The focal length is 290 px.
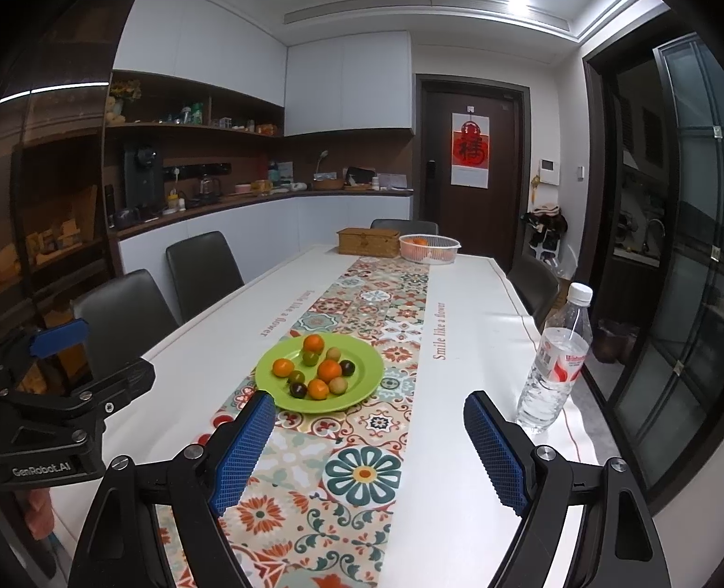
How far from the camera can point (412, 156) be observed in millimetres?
2150

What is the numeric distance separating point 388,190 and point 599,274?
5.620 ft

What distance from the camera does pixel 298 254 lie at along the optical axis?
4.175ft

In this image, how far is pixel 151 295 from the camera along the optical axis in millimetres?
860

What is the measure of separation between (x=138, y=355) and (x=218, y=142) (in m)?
1.681

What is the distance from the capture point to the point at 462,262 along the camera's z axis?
1.170 meters

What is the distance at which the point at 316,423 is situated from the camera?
0.380 metres

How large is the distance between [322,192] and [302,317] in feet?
5.681

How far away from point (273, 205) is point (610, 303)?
2.577 metres

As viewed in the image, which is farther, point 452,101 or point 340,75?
point 452,101

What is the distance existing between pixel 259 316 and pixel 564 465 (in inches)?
28.55

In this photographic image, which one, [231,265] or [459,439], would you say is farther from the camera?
[231,265]

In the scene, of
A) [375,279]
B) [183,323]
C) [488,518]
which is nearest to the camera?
[488,518]

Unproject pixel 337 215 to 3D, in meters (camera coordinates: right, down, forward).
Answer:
(-0.191, -0.617, 2.197)

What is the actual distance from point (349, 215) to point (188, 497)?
2.229 metres

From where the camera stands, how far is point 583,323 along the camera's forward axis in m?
0.269

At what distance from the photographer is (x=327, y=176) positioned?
2.321 meters

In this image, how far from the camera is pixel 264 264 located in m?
1.823

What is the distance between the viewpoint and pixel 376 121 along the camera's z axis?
72.75 inches

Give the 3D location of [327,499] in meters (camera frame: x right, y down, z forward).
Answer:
(-0.041, 0.234, 0.265)

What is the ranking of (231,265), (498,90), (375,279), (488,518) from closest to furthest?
1. (488,518)
2. (375,279)
3. (231,265)
4. (498,90)

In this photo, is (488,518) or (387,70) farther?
(387,70)

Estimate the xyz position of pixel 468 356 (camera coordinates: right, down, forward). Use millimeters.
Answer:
(214, 123, 537)
